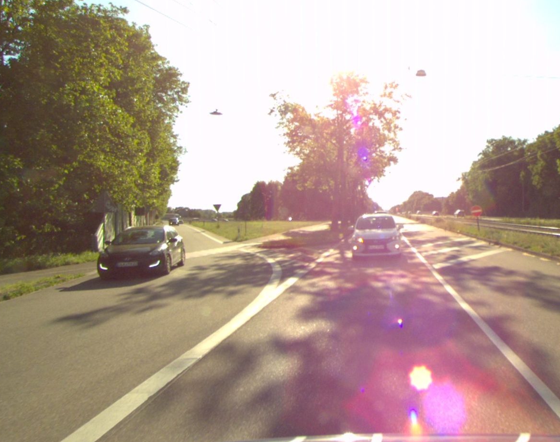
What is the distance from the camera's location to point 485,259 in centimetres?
1297

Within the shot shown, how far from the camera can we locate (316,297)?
889 cm

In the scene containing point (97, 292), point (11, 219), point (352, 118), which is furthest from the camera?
point (352, 118)

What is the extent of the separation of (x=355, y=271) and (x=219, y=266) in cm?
603

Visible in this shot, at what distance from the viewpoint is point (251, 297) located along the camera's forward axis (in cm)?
939

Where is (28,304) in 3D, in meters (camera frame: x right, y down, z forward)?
(-5.15, 1.80, 10.91)

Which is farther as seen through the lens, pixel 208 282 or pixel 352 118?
pixel 352 118

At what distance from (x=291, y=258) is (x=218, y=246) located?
12549 mm

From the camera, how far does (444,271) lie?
11.0m

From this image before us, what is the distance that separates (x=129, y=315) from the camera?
874 cm

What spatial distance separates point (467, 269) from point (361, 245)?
12.0 feet

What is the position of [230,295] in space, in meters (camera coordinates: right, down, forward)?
(-0.91, 1.62, 9.97)

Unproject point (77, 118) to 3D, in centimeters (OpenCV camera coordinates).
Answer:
(-856, -461, 2207)

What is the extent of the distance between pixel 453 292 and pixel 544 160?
67406mm

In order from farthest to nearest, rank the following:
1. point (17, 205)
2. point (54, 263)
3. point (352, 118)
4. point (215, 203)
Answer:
point (215, 203) → point (352, 118) → point (17, 205) → point (54, 263)

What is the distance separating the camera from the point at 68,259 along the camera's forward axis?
19.9 metres

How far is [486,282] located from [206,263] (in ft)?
36.8

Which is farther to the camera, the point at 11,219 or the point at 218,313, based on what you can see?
the point at 11,219

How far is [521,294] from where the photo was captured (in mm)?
7551

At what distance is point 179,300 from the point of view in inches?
390

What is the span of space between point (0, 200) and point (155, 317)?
1371 centimetres

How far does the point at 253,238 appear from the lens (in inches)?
1372

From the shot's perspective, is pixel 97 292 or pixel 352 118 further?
pixel 352 118
